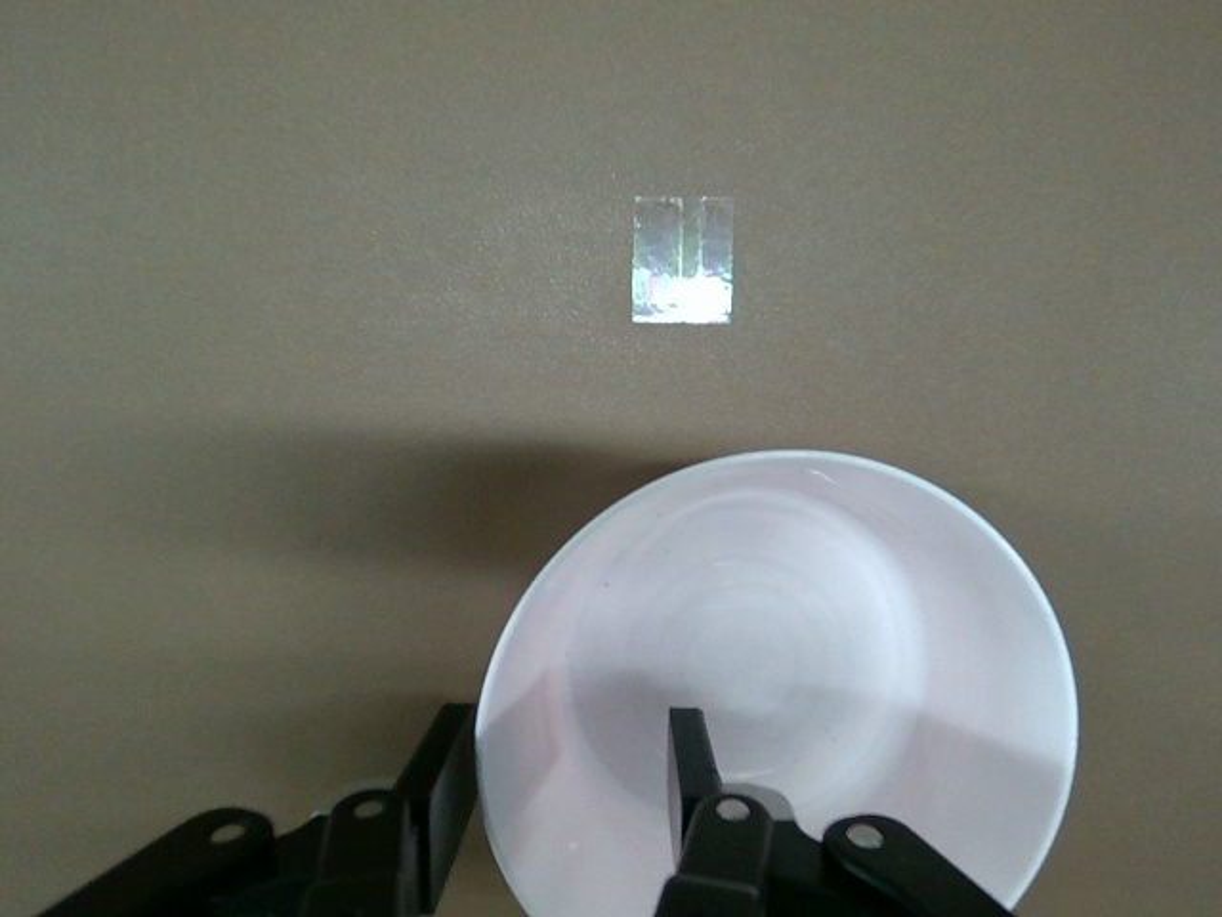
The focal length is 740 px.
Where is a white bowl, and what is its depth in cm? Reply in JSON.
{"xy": [867, 648], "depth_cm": 17.7}
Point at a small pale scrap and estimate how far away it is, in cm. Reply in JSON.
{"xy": [684, 234], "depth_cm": 17.7}
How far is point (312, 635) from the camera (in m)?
0.184
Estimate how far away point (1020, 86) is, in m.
0.176
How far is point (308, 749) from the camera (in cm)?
18.7
